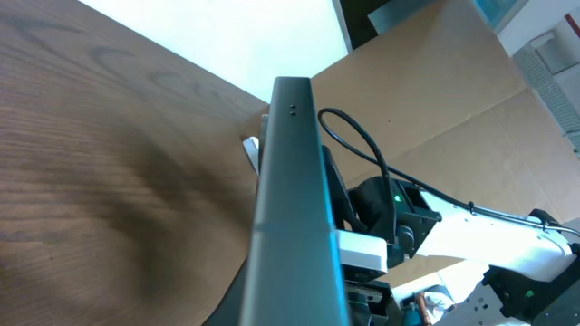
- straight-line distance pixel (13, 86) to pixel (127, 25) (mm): 297
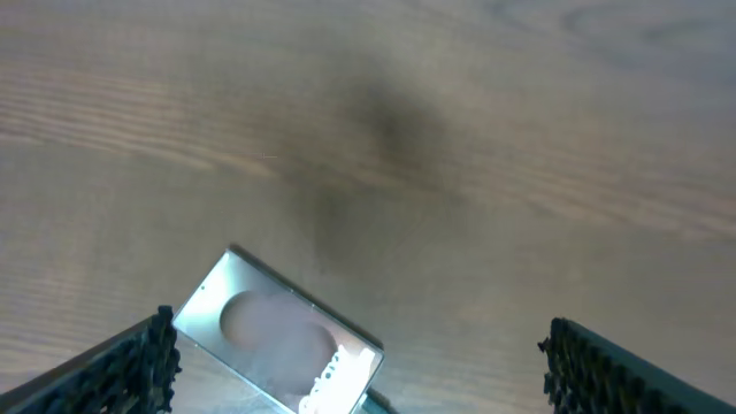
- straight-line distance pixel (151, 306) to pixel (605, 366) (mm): 332
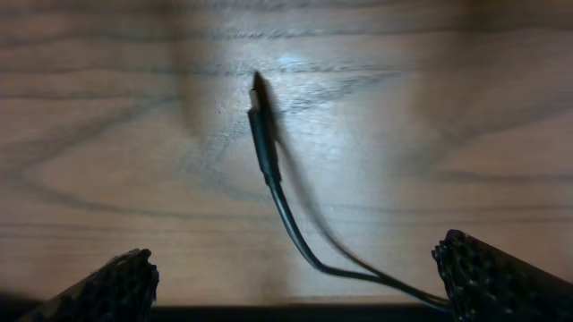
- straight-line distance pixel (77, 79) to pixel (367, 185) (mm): 125
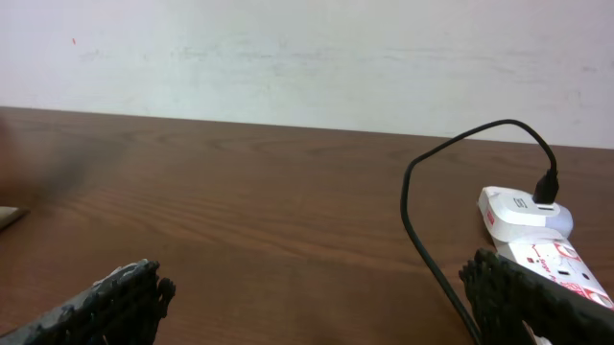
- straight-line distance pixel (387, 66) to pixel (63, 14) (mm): 660
